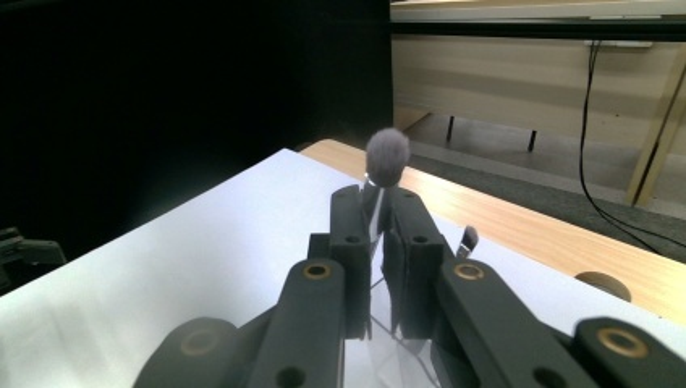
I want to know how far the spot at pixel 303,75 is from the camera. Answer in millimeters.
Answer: 1136 mm
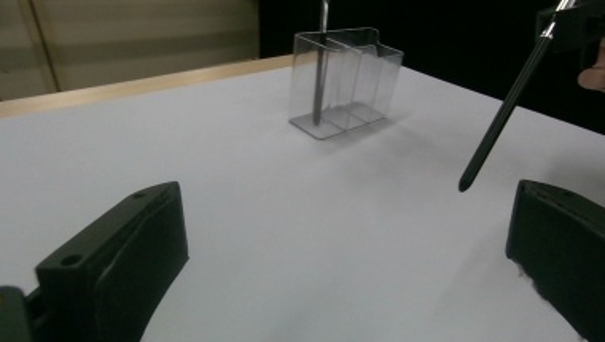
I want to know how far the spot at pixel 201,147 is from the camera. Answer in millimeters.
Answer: 345 mm
